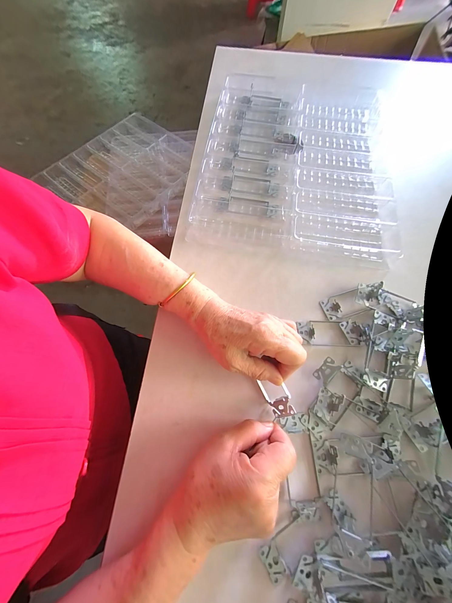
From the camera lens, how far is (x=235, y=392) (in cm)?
29.1

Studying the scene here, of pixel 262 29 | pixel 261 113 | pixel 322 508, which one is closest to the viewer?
pixel 322 508

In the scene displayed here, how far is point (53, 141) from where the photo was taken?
1556mm

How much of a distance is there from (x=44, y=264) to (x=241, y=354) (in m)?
0.242

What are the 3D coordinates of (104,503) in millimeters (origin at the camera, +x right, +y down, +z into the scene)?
(-170, 282, 310)

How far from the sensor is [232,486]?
0.635 ft

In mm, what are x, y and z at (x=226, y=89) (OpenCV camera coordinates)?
(0, -457, 479)

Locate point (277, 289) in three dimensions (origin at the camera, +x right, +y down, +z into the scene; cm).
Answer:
(8.0, -1.9, 34.6)

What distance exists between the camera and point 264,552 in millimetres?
232

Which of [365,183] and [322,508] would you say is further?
[365,183]

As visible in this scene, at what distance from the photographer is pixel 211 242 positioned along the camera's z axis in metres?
0.375

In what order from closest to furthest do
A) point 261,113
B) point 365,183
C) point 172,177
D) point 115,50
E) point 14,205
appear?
1. point 14,205
2. point 365,183
3. point 261,113
4. point 172,177
5. point 115,50

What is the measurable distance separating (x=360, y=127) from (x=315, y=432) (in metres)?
0.576

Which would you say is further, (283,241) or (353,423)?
(283,241)

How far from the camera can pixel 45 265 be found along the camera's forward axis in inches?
9.81

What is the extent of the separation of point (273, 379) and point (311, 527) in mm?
159

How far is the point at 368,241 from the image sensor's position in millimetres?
374

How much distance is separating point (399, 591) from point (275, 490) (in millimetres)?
167

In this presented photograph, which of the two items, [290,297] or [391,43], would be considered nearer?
[290,297]

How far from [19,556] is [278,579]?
23.4cm

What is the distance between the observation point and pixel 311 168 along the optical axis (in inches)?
16.40

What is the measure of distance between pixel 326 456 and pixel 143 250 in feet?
1.131

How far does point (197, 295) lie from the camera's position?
274 millimetres
